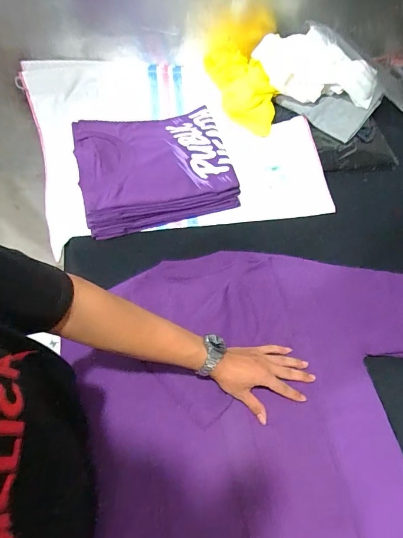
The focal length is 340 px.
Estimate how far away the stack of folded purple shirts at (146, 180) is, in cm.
79.6
